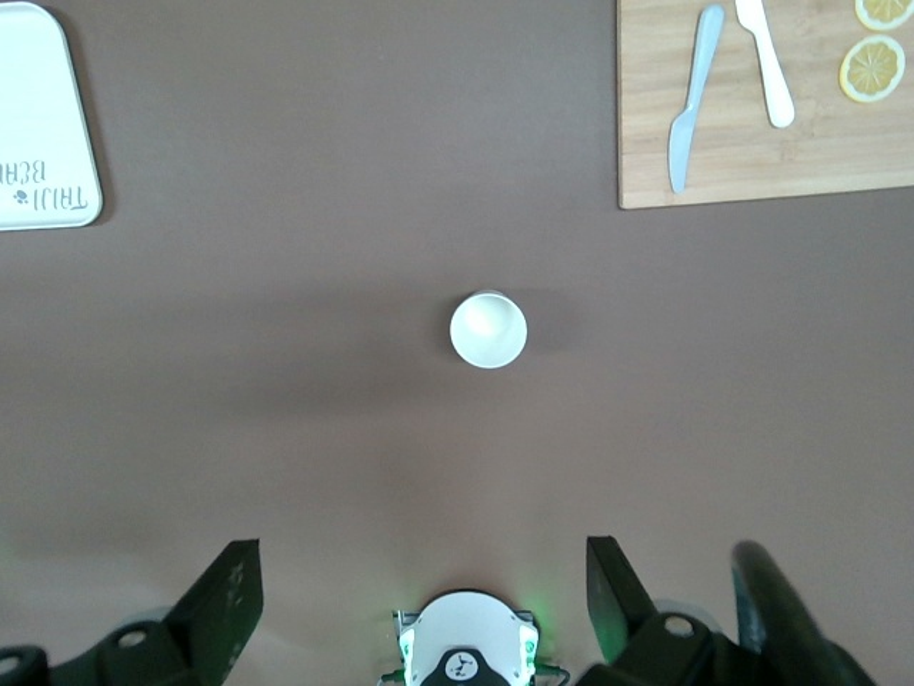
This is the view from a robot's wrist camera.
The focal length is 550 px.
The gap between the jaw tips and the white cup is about 44.1 centimetres.
